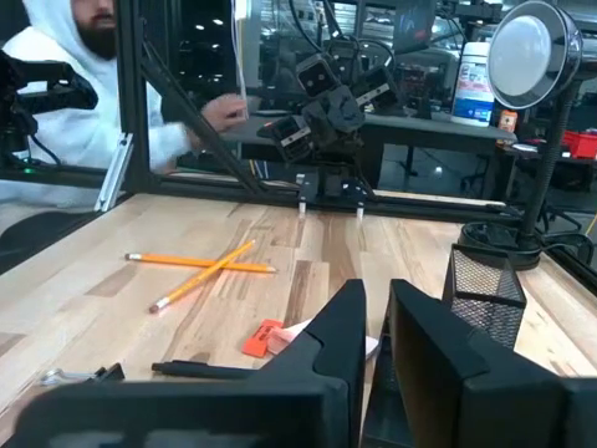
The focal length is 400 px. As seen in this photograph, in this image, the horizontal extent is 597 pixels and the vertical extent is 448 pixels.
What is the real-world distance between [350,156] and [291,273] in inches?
11.95

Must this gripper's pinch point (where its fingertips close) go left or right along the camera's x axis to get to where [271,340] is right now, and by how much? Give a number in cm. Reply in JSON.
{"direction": "left", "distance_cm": 4.6}

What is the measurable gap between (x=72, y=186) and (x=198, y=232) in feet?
1.021

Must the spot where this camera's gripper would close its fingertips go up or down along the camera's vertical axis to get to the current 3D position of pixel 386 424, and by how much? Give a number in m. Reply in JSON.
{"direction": "down", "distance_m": 0.130}

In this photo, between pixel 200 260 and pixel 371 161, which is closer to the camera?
pixel 200 260

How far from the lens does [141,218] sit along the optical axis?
2.140 ft

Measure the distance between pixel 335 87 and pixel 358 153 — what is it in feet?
0.609

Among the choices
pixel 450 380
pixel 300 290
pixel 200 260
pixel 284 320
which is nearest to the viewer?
pixel 450 380

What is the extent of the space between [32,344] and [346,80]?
0.482 m

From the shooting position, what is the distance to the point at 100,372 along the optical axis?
332 millimetres

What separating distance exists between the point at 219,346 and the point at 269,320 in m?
0.060

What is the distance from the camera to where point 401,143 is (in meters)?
1.029

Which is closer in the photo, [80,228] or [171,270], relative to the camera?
[171,270]

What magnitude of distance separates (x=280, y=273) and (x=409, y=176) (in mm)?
3469

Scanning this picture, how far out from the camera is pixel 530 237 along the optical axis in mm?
587

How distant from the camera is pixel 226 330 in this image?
1.287 ft

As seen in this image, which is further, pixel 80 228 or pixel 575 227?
pixel 575 227

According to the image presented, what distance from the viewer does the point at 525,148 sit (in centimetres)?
211.0

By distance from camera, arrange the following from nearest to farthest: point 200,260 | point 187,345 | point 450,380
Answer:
point 450,380 < point 187,345 < point 200,260

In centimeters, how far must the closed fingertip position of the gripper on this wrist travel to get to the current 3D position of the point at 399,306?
2.0

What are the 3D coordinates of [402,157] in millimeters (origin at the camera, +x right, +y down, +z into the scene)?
(1025, -654, 3874)

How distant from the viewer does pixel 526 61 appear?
18.44 inches

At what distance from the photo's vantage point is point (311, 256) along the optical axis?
560mm

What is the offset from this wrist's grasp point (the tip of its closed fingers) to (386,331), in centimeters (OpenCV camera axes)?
(6.6, 9.0, 29.2)

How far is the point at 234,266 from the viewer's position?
1.682 feet

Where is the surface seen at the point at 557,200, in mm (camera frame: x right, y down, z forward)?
(2261, -201, 3271)

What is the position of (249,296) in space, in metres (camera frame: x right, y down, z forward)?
(-0.053, 0.080, 0.453)
